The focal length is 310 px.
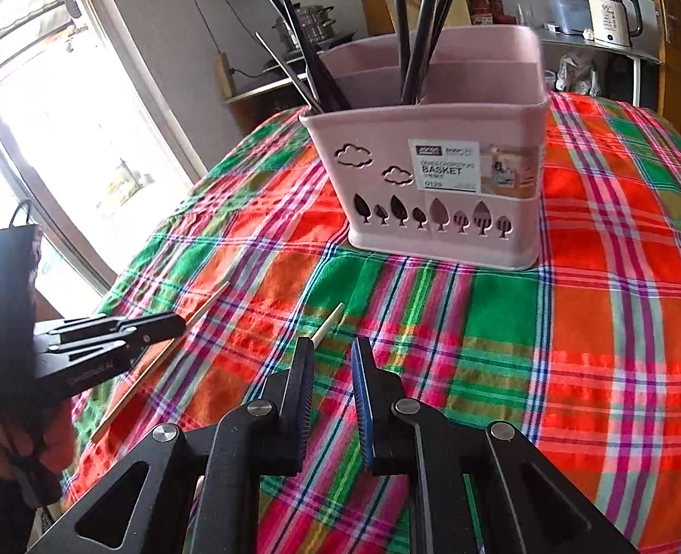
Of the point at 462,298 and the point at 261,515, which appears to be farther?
the point at 462,298

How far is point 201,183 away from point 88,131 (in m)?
1.307

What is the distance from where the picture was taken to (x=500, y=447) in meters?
0.059

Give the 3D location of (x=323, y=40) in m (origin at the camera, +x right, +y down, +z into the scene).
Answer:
(-0.061, -0.997, 1.026)

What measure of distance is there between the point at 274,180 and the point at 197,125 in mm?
1117

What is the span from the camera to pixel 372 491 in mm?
125

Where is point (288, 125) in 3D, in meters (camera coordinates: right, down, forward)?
(-0.091, -0.270, 0.502)

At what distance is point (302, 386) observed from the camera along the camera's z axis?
0.293 ft

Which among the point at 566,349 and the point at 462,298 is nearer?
the point at 566,349

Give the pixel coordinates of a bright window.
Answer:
(30, 134)

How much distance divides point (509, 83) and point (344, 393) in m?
0.202

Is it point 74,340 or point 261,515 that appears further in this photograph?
point 74,340

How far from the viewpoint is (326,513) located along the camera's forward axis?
12.2 centimetres

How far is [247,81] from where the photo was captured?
1.283 meters

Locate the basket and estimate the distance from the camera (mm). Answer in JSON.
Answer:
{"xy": [443, 184], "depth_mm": 165}

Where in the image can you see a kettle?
(609, 15)

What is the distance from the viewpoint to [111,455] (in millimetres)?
169

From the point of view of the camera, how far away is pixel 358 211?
0.720 feet

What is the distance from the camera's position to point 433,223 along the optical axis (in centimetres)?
19.4

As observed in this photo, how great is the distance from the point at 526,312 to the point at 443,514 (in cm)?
14.7
